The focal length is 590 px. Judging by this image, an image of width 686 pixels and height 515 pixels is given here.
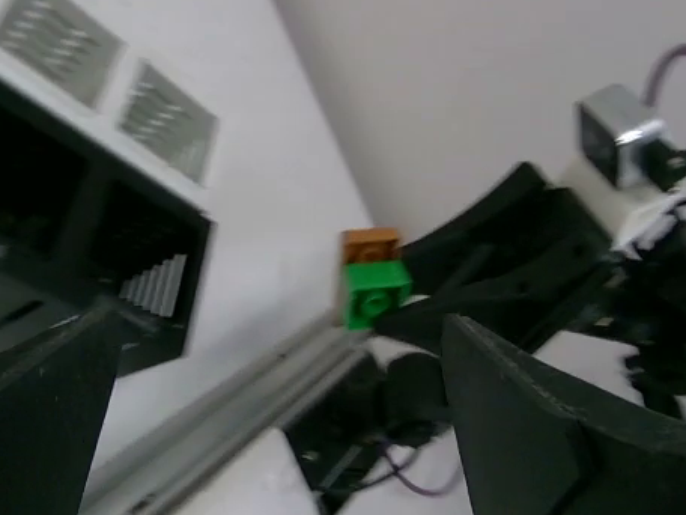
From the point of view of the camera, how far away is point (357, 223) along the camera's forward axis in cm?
83.7

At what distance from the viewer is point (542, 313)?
0.316 m

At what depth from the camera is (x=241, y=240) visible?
63.3cm

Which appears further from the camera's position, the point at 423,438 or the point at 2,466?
the point at 423,438

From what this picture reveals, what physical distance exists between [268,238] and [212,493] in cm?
28.2

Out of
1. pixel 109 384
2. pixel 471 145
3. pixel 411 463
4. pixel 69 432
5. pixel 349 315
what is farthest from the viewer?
pixel 471 145

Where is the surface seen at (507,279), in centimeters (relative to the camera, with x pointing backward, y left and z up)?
(-31.2, -8.5, -1.1)

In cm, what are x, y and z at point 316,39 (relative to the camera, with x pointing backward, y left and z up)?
(-89.3, 4.0, 33.0)

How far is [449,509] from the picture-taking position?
0.798m

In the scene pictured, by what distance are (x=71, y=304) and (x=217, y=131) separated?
19.6 cm

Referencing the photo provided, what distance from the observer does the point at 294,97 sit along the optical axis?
2.645 feet

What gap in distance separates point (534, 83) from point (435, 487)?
1.760 ft

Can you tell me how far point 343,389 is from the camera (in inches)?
26.21

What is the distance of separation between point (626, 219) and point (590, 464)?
0.266 m

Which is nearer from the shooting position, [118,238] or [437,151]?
[118,238]

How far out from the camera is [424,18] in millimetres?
805

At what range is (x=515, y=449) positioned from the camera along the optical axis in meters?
0.099

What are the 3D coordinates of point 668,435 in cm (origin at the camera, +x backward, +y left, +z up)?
(-7.4, -3.9, -2.2)

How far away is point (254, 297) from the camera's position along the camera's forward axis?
2.049ft

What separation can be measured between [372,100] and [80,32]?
0.533 meters

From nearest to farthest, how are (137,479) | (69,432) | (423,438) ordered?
(69,432) → (137,479) → (423,438)

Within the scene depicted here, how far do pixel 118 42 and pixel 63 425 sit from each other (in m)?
0.362
